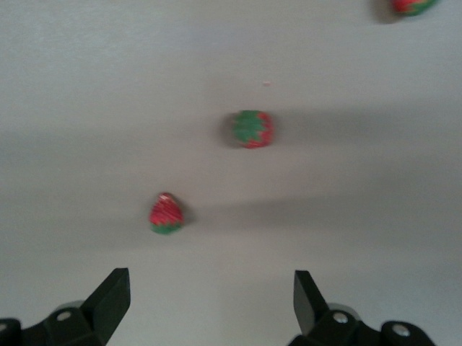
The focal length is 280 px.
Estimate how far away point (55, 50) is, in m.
0.219
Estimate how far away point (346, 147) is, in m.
0.249
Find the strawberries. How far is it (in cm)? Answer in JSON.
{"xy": [253, 129], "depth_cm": 21.5}
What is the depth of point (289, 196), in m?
0.264
